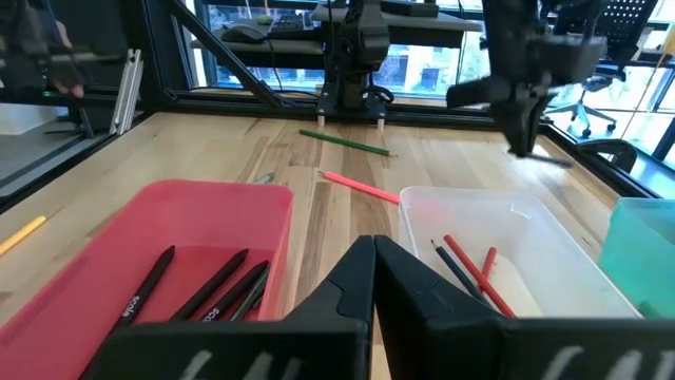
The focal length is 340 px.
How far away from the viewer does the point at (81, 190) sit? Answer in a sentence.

From where the picture was taken, the point at (81, 190) is about 39.3 cm away.

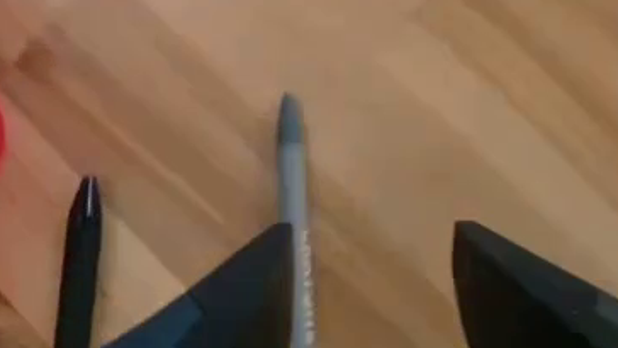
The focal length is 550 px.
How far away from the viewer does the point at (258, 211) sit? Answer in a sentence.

From where the picture was taken, the point at (258, 211) is about 16.2 cm away.

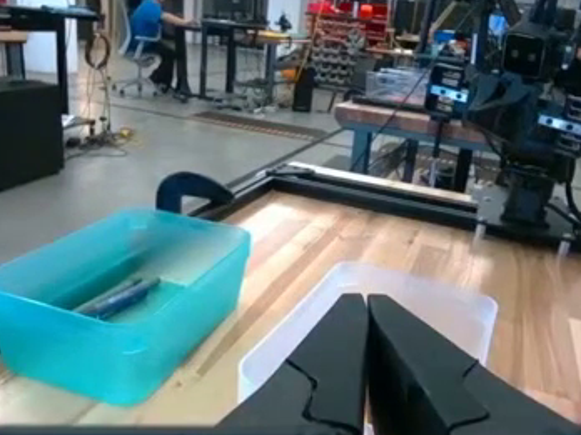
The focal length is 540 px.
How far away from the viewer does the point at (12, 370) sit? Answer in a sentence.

From where the picture was taken, the point at (12, 370) is about 38.1 cm away.

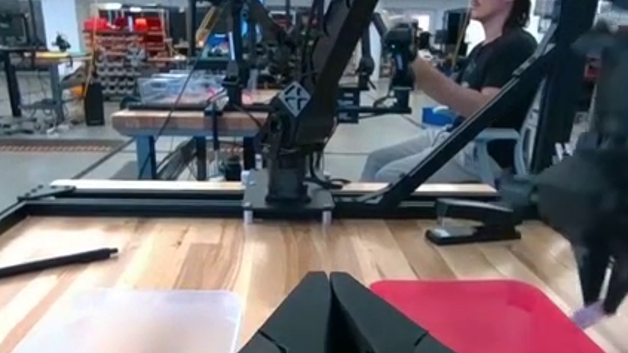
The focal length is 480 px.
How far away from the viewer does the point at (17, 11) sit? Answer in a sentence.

From where the picture was taken, the point at (17, 11) is about 431.1 cm away.

